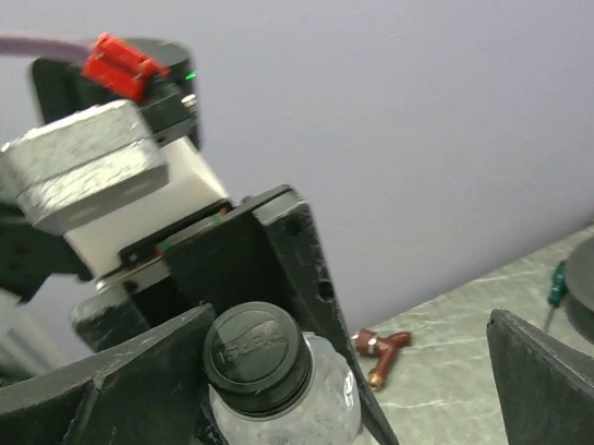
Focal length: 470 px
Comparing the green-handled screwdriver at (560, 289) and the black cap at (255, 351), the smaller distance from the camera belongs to the black cap.
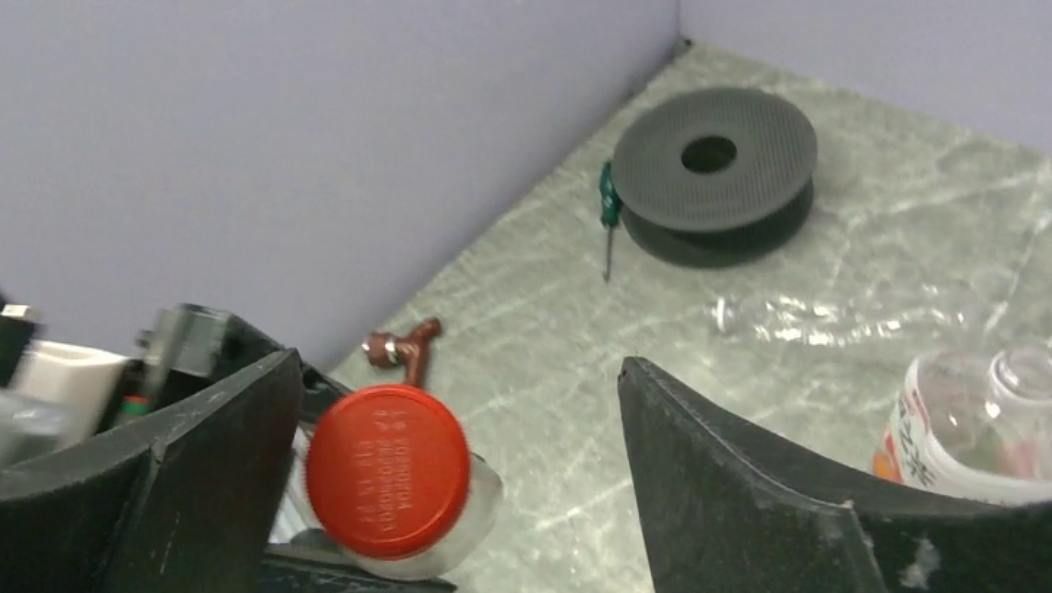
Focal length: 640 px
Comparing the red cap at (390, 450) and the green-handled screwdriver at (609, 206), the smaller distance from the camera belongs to the red cap.
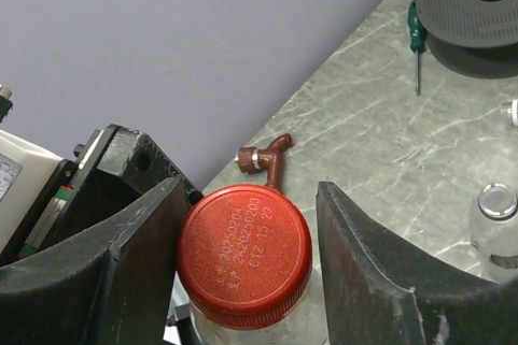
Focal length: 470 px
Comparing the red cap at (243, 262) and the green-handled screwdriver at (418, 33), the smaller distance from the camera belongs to the red cap.
